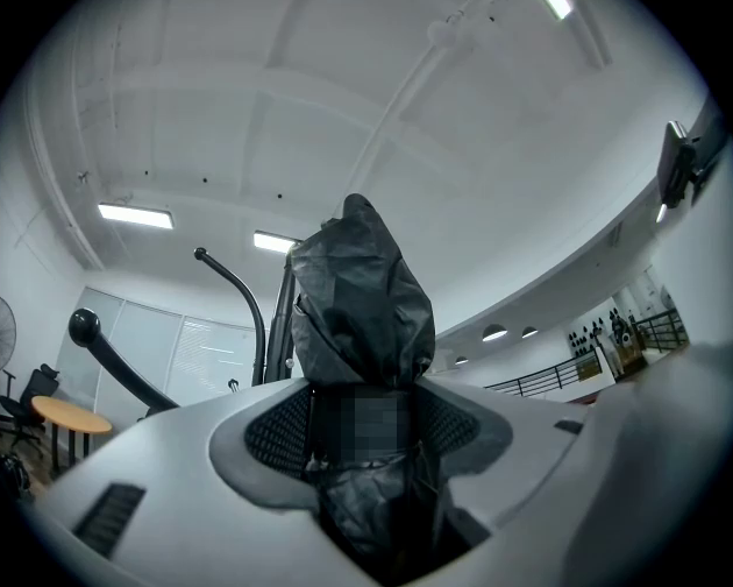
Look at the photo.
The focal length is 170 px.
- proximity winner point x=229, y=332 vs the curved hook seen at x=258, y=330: The curved hook seen at x=258, y=330
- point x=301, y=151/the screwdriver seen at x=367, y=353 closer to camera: Not visible
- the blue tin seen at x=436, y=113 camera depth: Not visible
